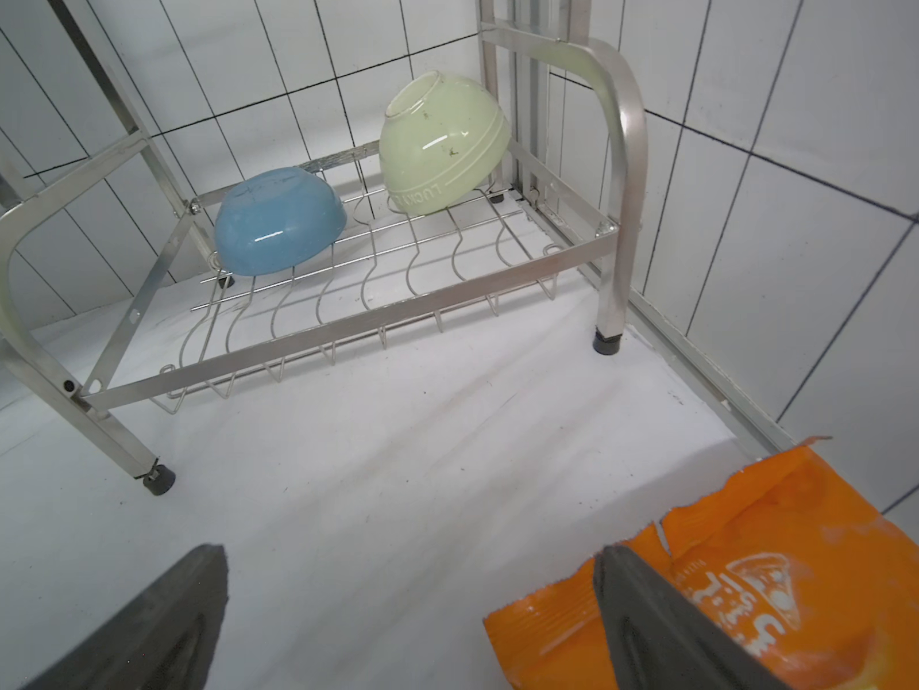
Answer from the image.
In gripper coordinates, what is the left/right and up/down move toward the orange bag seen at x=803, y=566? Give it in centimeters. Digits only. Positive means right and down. (14.0, 4.1)
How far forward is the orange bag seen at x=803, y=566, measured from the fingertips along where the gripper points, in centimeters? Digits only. 3.0
